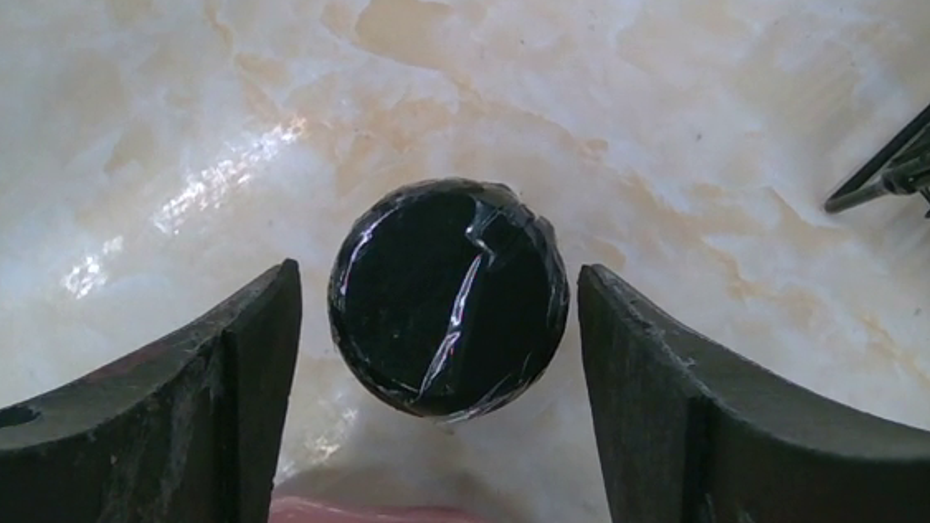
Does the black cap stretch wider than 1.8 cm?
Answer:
yes
